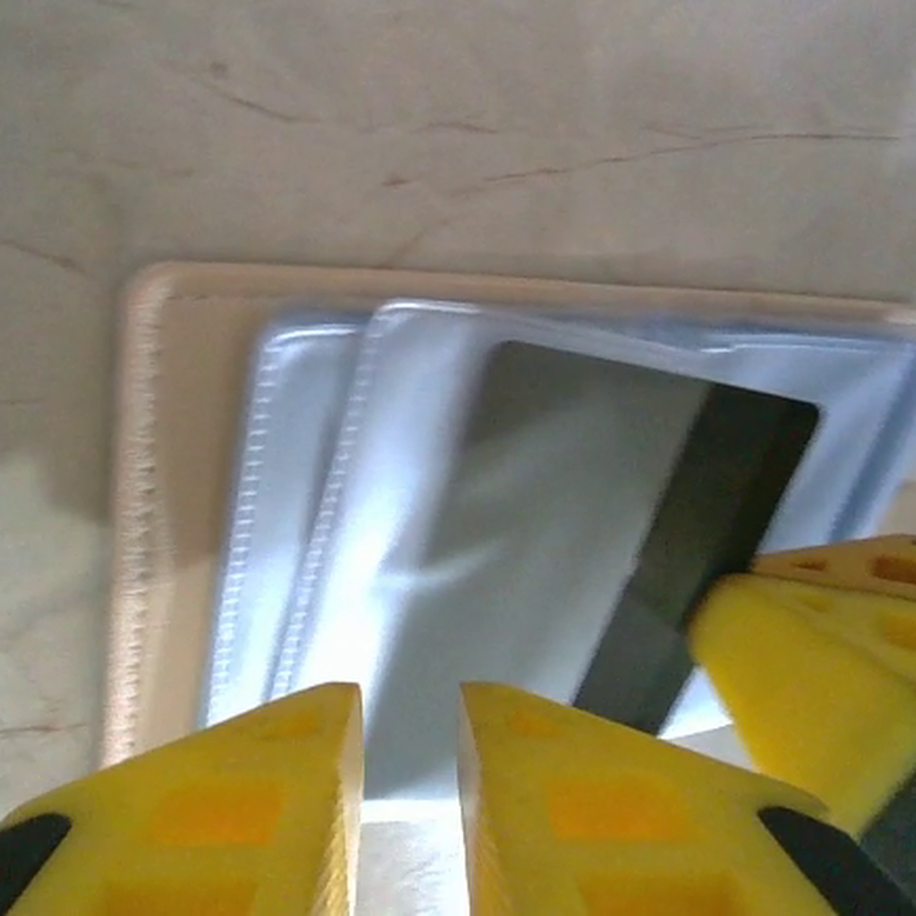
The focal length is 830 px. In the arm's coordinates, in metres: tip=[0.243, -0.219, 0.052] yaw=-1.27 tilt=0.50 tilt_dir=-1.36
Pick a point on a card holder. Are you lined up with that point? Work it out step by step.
Card holder: pixel (146, 538)
Spot straight below the gripper: (300, 566)
Offset right in the image ≈ -0.019 m
Offset up in the image ≈ 0.009 m
Image right, in the arm's axes = (cos(yaw), sin(yaw)) = (cos(-1.27), sin(-1.27)) = (0.296, -0.955)
Image up, in the arm's axes = (-sin(yaw), cos(yaw)) = (0.955, 0.296)
Move = offset right · image right + offset up · image up = -0.019 · (0.296, -0.955) + 0.009 · (0.955, 0.296) = (0.003, 0.021) m
Target = tip + move = (0.243, -0.219) + (0.003, 0.021) = (0.246, -0.198) m
Length of the move = √(0.003² + 0.021²) = 0.021 m
Lined up (within 0.02 m)? 0.021 ≥ 0.02, so no
